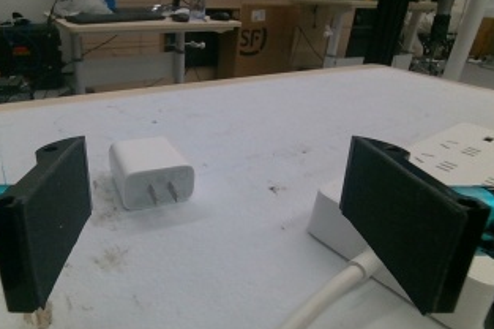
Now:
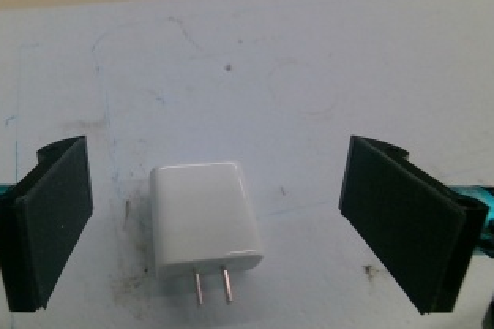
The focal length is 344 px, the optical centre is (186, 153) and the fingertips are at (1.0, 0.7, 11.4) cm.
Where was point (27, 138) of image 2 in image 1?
[11, 163]
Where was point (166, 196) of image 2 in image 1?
[123, 152]
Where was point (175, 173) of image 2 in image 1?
[127, 143]
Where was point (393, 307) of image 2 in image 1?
[293, 202]
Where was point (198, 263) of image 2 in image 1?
[151, 175]
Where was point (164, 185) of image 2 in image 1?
[120, 148]
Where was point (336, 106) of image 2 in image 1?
[232, 129]
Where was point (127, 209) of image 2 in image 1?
[94, 184]
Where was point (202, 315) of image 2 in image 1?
[161, 222]
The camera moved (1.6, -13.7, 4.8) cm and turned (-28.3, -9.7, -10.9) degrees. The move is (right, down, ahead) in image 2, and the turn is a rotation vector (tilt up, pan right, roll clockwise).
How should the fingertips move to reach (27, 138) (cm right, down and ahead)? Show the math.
Same point in image 1: (11, 163)
Lens distortion: small
With the camera's turn undone = (11, 163) rotated by (28.3, 9.7, 10.9) degrees = (80, -45)
Shift in y = -45 - 138 = -183 px
Pixels from centre = -45 - 153 = -198 px
Depth = (focal length * move down - pixels from centre * move ahead) / shift = (344 * (-13.7) - (-198) * 4.8) / (-183) = (-4712.8 - (-950.4)) / (-183) = -3762.4 / (-183) = 20.6 cm
Right of the camera = (x - centre x) * depth / focal length = (27 - 186) * 20.6 / 344 = -9.5 cm
Down from the camera = (y - centre y) * depth / focal length = (138 - 153) * 20.6 / 344 = -0.9 cm
Offset = (right, down, depth) - fingertips = (-9.5, -0.9, 20.6) - (1.0, 0.7, 11.4) = (-10.5, -1.6, 9.2) cm
Between the fingers? no
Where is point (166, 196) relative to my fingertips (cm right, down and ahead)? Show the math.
Same point in image 1: (123, 152)
Lens distortion: small
With the camera's turn undone = (123, 152) rotated by (28.3, 9.7, 10.9) degrees = (197, -40)
Shift in y = -40 - 196 = -236 px
Pixels from centre = -40 - 153 = -193 px
Depth = (focal length * move down - pixels from centre * move ahead) / shift = (344 * (-13.7) - (-193) * 4.8) / (-236) = (-4712.8 - (-926.4)) / (-236) = -3786.4 / (-236) = 16.0 cm
Right of the camera = (x - centre x) * depth / focal length = (166 - 186) * 16.0 / 344 = -0.9 cm
Down from the camera = (y - centre y) * depth / focal length = (196 - 153) * 16.0 / 344 = 2.0 cm
Offset = (right, down, depth) - fingertips = (-0.9, 2.0, 16.0) - (1.0, 0.7, 11.4) = (-1.9, 1.3, 4.6) cm
Between the fingers? no
